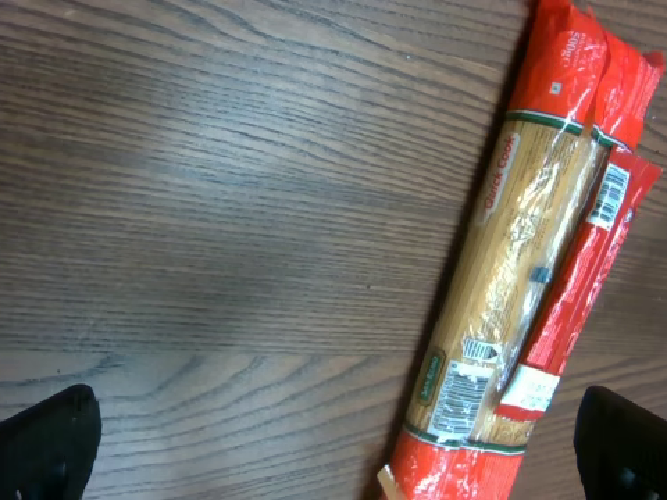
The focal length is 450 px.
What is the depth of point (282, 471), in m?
0.250
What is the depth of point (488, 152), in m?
0.251
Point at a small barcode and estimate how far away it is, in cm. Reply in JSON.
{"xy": [612, 193], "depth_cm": 23.5}
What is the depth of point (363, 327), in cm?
24.7
